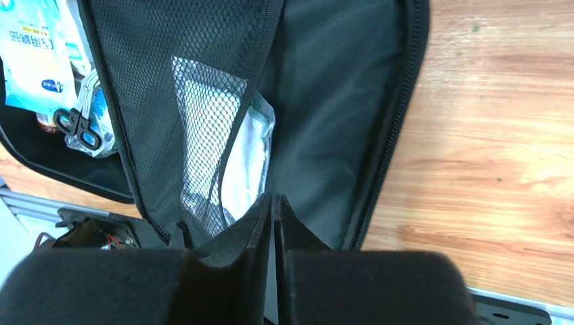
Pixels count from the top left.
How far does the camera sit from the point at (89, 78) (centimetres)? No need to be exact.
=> 30 centimetres.
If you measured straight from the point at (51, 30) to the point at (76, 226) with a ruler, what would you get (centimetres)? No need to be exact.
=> 38 centimetres.
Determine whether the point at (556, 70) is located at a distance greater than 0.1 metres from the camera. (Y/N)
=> Y.
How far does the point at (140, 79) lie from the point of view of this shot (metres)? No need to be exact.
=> 0.22 metres.
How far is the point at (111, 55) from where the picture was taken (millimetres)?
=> 216 millimetres.
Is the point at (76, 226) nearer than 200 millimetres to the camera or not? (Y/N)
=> N.
